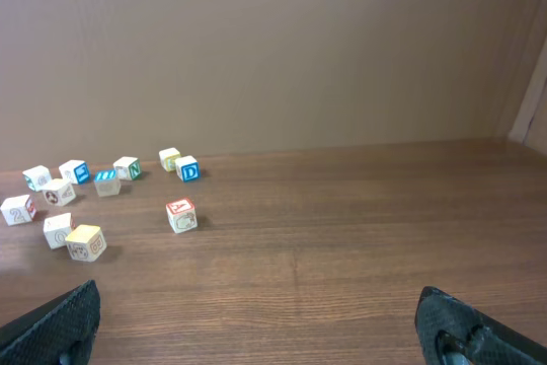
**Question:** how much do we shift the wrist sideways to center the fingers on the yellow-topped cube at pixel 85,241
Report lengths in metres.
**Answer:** For the yellow-topped cube at pixel 85,241: 0.198 metres left.

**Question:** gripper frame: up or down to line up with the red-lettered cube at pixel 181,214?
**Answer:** For pointing at the red-lettered cube at pixel 181,214, the required vertical shift in the gripper's frame is down.

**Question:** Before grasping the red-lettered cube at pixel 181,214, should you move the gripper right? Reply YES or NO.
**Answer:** NO.

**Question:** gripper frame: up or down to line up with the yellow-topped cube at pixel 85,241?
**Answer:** In the gripper frame, the vertical direction toward the yellow-topped cube at pixel 85,241 is down.

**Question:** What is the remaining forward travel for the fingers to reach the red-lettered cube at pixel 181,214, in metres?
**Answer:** Around 0.292 metres forward.

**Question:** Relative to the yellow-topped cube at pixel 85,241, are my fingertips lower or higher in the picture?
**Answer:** In the picture, the fingertips appear lower than the yellow-topped cube at pixel 85,241.

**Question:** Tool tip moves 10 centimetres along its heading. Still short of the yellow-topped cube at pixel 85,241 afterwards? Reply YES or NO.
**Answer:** YES.

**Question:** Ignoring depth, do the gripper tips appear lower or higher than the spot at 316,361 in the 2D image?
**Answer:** The gripper tips are higher in the 2D image.

